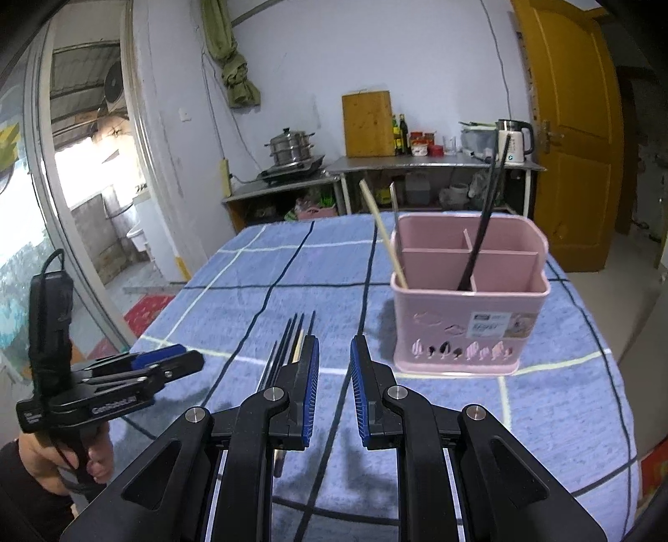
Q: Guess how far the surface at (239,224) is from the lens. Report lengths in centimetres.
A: The surface at (239,224) sits about 154.5 centimetres away.
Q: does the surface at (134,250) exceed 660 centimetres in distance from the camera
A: Nope.
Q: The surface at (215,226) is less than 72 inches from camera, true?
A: Yep.
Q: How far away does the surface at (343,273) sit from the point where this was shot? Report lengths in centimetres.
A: Approximately 43.5 centimetres.
